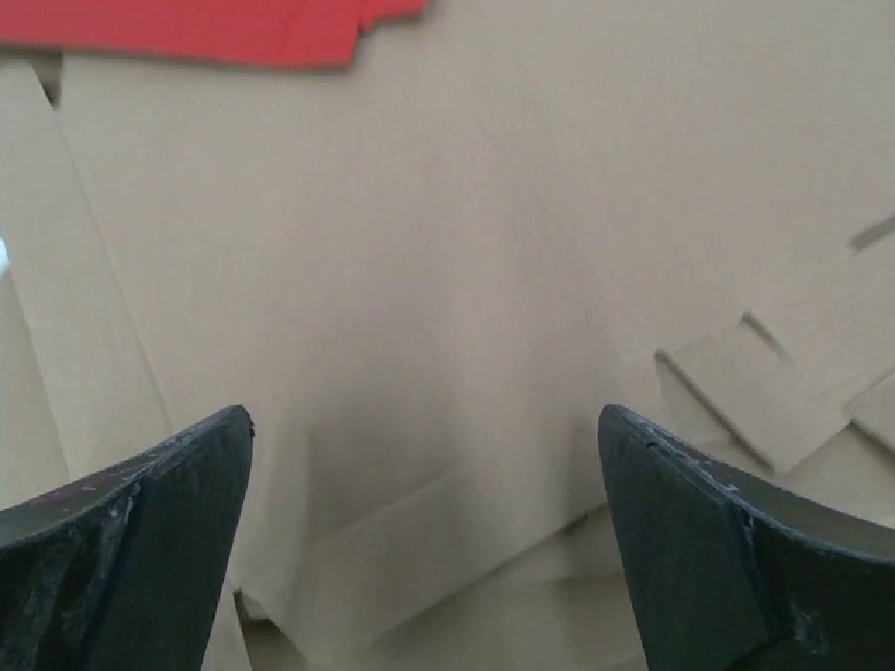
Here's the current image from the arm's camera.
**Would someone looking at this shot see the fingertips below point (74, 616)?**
no

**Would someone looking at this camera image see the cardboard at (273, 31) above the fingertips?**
yes

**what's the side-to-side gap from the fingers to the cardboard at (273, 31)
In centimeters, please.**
left: 5.9 centimetres

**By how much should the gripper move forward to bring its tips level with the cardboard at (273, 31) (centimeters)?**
15.4 centimetres

